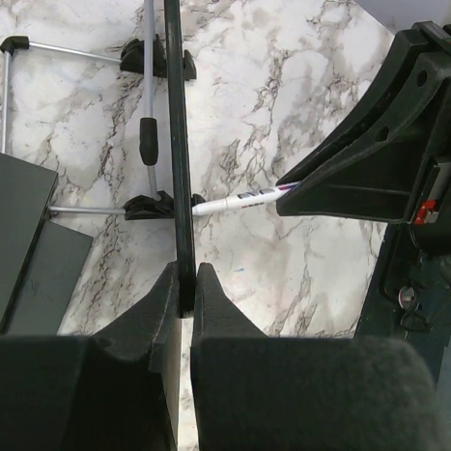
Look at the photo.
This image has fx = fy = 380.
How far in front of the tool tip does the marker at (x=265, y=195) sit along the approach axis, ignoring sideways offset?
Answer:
9.5 centimetres
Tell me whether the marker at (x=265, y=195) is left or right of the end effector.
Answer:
Right
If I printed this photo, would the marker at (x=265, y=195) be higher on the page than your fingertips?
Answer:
Yes
